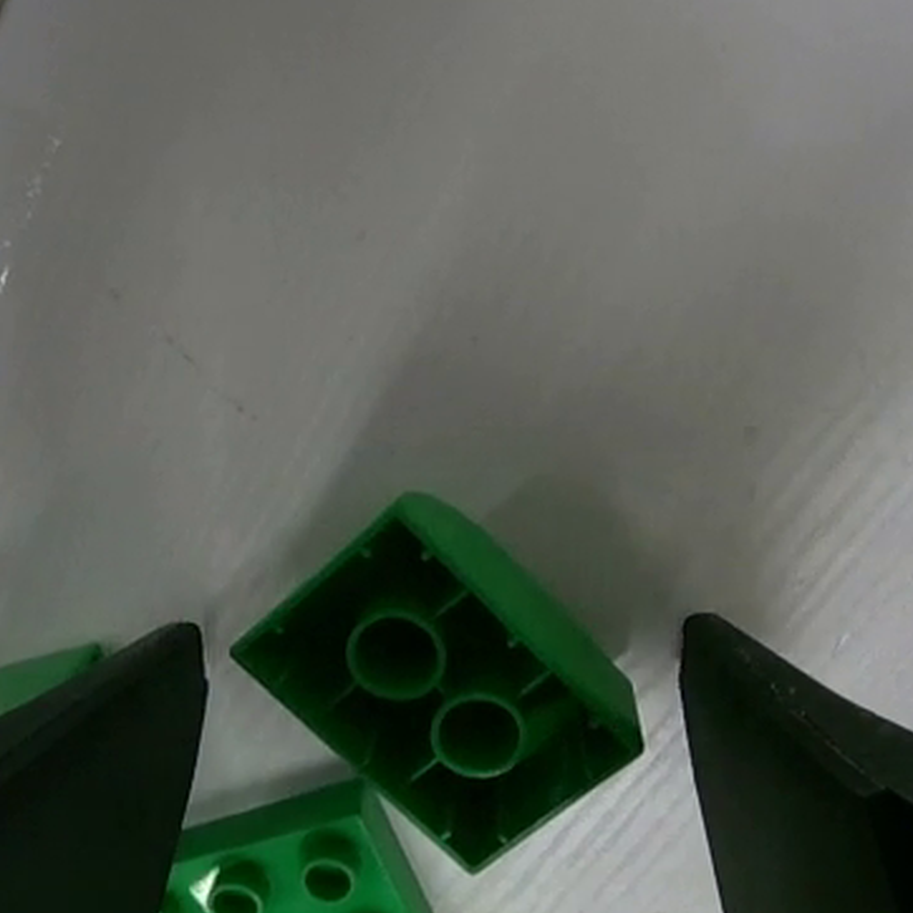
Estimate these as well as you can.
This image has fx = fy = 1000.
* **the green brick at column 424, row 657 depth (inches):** 5.3
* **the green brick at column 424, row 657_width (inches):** 1.8
